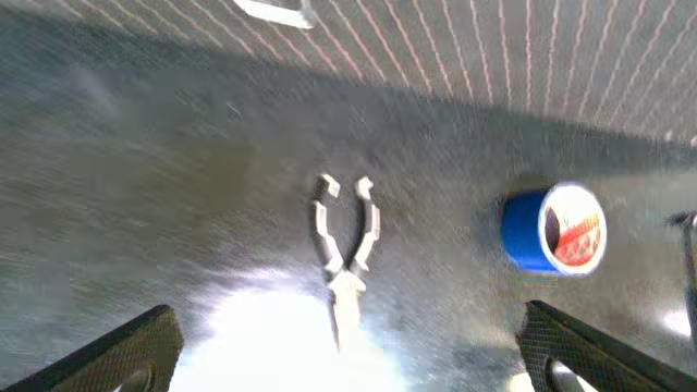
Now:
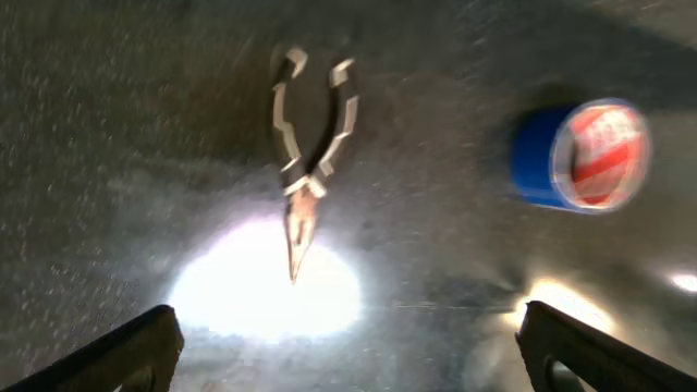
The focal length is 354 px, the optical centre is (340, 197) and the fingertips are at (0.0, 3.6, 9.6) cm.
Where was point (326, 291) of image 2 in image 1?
[370, 371]
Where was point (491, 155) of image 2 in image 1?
[487, 234]
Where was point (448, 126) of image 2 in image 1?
[449, 216]
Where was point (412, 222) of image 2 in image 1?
[434, 299]
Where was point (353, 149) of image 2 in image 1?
[380, 244]
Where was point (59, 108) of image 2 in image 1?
[150, 240]
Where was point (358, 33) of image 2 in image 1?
[370, 155]
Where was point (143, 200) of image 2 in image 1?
[215, 307]
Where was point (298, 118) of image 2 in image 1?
[335, 224]
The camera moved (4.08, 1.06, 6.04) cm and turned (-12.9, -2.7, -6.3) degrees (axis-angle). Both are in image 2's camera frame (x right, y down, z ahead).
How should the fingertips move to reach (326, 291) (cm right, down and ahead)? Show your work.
Same point in image 1: (370, 371)
Lens distortion: small
Without the rotation = (370, 371) rotated by (12.9, 2.7, 6.3) degrees = (370, 284)
Shift in x = 370 - 326 = 44 px
Pixels from centre = 370 - 340 = 30 px
Depth = (focal length * move right - pixels from centre * move ahead) / shift = (354 * 4.08 - 30 * 6.04) / 44 = (1444.32 - 181.2) / 44 = 1263.12 / 44 = 28.7 cm
Right of the camera = (x - centre x) * depth / focal length = (326 - 340) * 28.7 / 354 = -1.1 cm
Down from the camera = (y - centre y) * depth / focal length = (291 - 197) * 28.7 / 354 = 7.6 cm
From the fingertips = (right, down, depth) - fingertips = (-1.1, 7.6, 28.7) - (0.0, 3.6, 9.6) = (-1.1, 4.0, 19.1) cm
Between the fingers? no
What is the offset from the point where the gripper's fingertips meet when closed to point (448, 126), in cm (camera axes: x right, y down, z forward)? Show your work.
Same point in image 1: (449, 216)
Lens distortion: small
Without the rotation = (449, 216) rotated by (12.9, 2.7, 6.3) degrees = (470, 149)
Shift in y = 149 - 126 = 23 px
Pixels from centre = 149 - 197 = -48 px
Depth = (focal length * move down - pixels from centre * move ahead) / shift = (354 * 1.06 - (-48) * 6.04) / 23 = (375.24 - (-289.92)) / 23 = 665.16 / 23 = 28.9 cm
Right of the camera = (x - centre x) * depth / focal length = (448 - 340) * 28.9 / 354 = 8.8 cm
Down from the camera = (y - centre y) * depth / focal length = (126 - 197) * 28.9 / 354 = -5.8 cm
From the fingertips = (right, down, depth) - fingertips = (8.8, -5.8, 28.9) - (0.0, 3.6, 9.6) = (8.8, -9.4, 19.3) cm
Between the fingers? no
